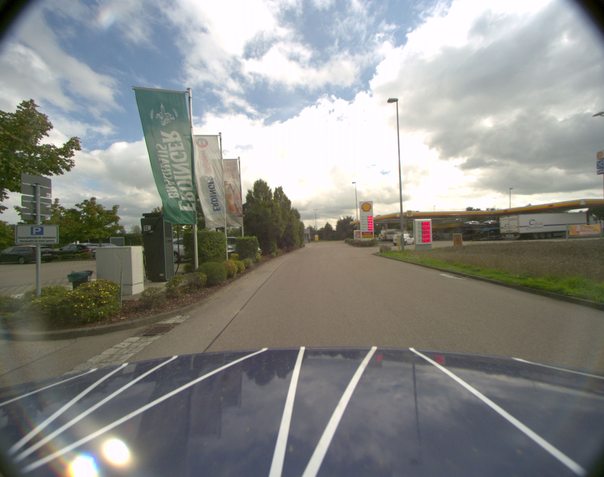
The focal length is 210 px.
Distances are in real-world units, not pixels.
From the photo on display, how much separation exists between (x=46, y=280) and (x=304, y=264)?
1234 cm

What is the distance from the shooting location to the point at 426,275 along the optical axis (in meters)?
8.56

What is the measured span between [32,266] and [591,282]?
29.2 meters

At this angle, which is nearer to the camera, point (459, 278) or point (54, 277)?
point (459, 278)

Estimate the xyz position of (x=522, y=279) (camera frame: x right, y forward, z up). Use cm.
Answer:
(651, 629, -115)

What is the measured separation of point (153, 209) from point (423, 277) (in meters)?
37.5

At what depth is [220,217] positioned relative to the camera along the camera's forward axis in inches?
397

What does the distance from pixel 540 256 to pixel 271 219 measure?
14254 mm

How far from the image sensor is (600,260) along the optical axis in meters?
7.19

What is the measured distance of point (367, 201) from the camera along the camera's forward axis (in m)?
33.8

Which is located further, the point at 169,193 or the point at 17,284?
the point at 17,284

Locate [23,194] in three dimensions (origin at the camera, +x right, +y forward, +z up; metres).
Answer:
(-8.13, 6.16, 1.35)

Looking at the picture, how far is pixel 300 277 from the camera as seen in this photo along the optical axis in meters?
9.09

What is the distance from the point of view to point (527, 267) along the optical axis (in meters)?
7.08

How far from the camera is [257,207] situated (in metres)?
15.7

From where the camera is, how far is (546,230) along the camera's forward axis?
33.3 meters

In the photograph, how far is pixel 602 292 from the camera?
4706 millimetres

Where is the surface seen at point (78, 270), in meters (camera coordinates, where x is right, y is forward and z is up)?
(-13.45, 12.70, -1.75)

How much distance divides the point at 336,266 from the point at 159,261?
831 cm

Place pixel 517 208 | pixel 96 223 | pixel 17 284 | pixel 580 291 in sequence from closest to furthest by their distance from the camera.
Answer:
pixel 580 291 < pixel 17 284 < pixel 96 223 < pixel 517 208

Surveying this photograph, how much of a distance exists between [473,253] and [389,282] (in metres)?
8.65

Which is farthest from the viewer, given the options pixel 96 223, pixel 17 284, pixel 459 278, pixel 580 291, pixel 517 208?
pixel 517 208

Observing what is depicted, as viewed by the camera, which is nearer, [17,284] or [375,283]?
[375,283]
